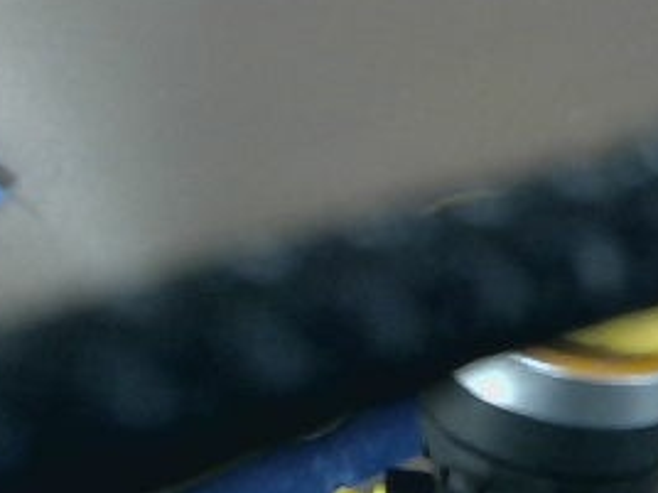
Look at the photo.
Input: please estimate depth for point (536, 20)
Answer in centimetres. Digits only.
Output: 14.1
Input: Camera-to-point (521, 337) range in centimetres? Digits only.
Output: 13.2
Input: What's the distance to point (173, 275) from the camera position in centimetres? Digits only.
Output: 15.3
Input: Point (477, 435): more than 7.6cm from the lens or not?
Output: yes
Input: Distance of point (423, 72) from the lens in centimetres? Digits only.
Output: 14.4
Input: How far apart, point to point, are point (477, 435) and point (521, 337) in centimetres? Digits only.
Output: 1.4
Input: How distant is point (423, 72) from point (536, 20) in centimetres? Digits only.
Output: 1.6
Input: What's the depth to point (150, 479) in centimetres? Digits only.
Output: 15.9
